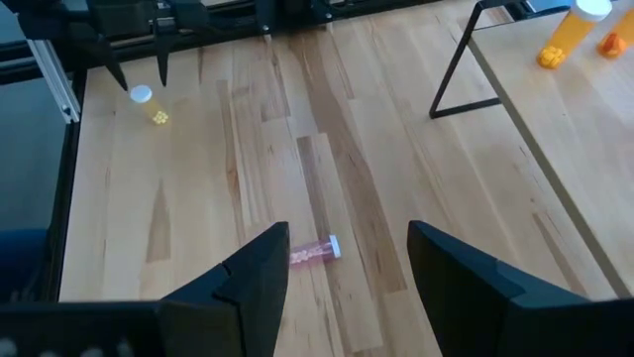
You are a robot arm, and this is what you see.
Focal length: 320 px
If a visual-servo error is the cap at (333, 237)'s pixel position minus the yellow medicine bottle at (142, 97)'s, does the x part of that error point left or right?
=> right
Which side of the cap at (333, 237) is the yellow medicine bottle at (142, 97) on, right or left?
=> left
